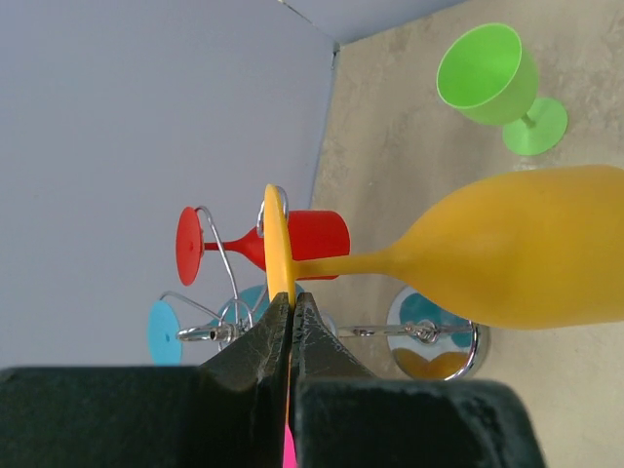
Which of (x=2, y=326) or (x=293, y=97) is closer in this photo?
(x=2, y=326)

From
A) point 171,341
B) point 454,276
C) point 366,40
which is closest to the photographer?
point 454,276

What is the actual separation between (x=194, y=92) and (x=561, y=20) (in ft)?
1.737

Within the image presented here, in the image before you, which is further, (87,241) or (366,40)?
(366,40)

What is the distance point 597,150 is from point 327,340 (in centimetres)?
46.8

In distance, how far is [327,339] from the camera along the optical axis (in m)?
0.096

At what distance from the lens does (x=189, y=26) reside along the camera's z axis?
1.983 ft

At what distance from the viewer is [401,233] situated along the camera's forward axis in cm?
59.6

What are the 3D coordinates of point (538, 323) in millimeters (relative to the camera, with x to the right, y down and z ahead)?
(98, 38, 166)

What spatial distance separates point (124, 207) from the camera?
0.561m

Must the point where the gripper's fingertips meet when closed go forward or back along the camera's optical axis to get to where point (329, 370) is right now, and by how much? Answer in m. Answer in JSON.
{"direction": "back", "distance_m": 0.114}

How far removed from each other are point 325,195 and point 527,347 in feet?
1.416

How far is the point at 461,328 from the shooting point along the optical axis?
48.4 cm

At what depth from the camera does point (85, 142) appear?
0.521m

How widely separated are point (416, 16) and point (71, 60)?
1.818 feet

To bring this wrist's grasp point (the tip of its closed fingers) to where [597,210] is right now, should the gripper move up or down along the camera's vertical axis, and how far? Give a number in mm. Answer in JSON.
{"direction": "up", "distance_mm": 36}

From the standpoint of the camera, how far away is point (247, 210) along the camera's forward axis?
702 mm

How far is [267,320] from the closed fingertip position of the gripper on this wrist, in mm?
38

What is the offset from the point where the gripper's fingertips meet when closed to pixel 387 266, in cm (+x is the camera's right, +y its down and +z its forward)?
(4.0, -1.2, 2.2)

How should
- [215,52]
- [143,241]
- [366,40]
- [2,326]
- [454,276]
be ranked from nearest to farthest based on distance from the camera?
[454,276] → [2,326] → [143,241] → [215,52] → [366,40]

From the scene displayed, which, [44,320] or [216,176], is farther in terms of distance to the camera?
[216,176]

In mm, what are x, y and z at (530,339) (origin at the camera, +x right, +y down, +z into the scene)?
(251, 120, 440)

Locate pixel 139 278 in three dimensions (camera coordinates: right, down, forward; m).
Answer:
(-0.274, 0.064, 0.584)

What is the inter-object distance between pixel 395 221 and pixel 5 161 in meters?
0.535

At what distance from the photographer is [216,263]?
0.669 m

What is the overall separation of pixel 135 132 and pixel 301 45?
383 mm

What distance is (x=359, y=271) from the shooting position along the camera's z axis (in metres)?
0.168
